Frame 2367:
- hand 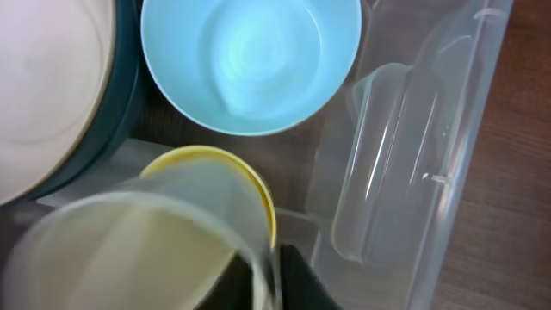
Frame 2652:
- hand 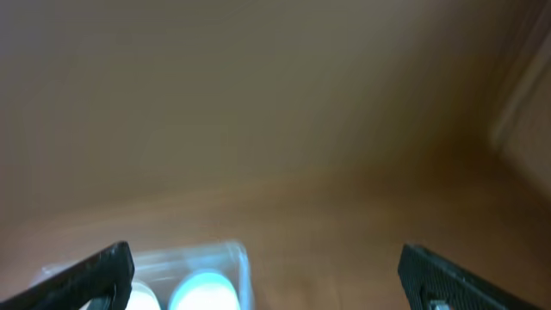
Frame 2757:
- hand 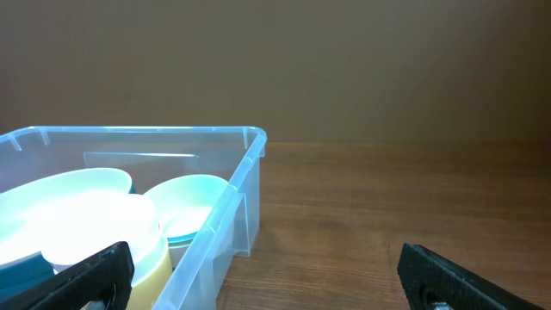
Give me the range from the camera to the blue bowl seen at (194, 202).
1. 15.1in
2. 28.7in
1
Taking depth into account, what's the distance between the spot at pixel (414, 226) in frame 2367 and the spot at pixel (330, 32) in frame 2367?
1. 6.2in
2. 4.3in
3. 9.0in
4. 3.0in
1
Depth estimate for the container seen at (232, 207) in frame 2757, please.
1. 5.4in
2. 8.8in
2
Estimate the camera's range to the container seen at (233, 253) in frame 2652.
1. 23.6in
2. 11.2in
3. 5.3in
1
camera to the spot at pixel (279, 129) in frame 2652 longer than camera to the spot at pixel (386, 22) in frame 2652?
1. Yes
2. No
1
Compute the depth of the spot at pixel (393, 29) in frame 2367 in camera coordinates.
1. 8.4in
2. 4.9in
1
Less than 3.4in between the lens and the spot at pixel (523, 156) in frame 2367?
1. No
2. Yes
1
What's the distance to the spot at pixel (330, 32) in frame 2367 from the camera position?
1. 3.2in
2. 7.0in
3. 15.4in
2
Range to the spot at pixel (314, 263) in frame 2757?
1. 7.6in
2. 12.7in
2
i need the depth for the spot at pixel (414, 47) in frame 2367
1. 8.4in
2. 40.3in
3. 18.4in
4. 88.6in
1
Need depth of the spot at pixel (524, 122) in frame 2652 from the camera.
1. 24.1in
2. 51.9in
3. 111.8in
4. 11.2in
1
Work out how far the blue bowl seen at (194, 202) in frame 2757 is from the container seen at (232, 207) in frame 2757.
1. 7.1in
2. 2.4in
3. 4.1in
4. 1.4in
1
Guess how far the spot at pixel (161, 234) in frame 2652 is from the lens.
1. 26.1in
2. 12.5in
1
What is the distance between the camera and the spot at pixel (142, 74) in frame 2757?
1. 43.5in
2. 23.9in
2
